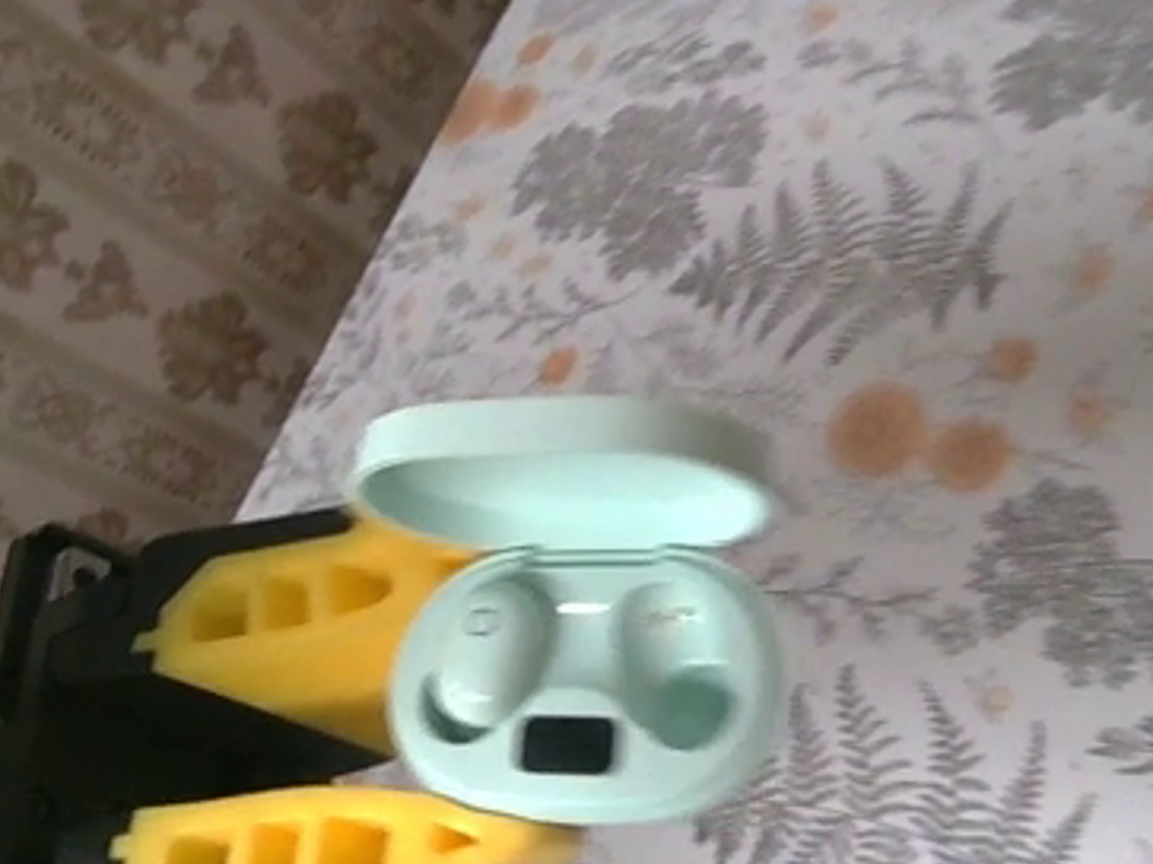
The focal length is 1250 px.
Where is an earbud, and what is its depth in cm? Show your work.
Location: (500, 633)
Edges: (464, 726), (521, 582)
Apparent span = √((521 - 464)² + (726 - 582)²) = 155 px
True span ≈ 2.3 cm
Distance from the camera = focal length · true span / apparent span = 1250 · 2.3 / 155 = 18.5 cm
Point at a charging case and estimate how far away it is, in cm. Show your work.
Location: (592, 497)
Edges: (556, 399), (581, 824)
Apparent span = √((581 - 556)² + (824 - 399)²) = 426 px
True span ≈ 5.9 cm
Distance from the camera = focal length · true span / apparent span = 1250 · 5.9 / 426 = 17.3 cm
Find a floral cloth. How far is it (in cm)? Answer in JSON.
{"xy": [1030, 109], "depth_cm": 49.8}
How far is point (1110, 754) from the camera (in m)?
0.383
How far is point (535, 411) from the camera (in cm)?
15.9
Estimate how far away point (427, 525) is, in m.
0.186
